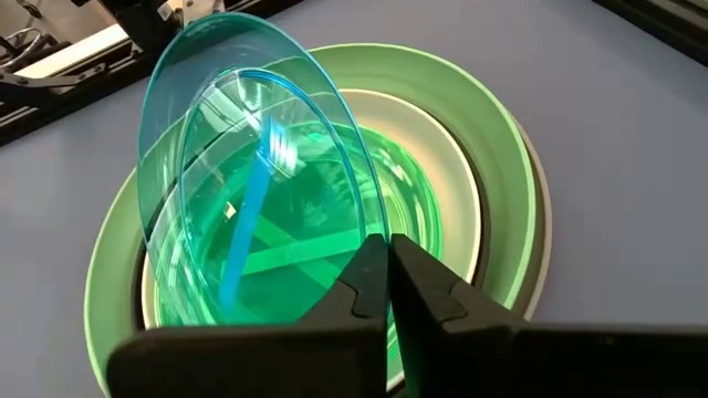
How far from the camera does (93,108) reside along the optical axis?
0.430 m

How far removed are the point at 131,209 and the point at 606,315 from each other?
0.274 m

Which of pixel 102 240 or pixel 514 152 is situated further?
pixel 102 240

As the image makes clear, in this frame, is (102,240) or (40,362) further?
(40,362)

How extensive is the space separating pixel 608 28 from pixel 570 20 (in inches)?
1.07

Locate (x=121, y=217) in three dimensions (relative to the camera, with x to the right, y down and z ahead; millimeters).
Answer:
(-149, 11, 229)

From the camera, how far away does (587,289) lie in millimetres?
166

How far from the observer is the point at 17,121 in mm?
425

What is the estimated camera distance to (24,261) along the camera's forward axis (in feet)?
1.028

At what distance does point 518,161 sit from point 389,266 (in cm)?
10.8

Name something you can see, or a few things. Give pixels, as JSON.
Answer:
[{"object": "white ring", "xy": [459, 166]}, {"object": "translucent blue plate", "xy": [245, 144]}]

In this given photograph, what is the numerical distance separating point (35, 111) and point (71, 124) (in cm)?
4.6

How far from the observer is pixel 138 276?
217 mm

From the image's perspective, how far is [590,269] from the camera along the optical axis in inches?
6.71

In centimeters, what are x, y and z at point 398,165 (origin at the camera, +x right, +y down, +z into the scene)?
(2.6, -1.9, 19.8)

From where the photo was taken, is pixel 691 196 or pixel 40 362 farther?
pixel 40 362

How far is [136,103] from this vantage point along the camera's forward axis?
410 millimetres

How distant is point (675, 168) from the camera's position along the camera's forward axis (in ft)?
0.601
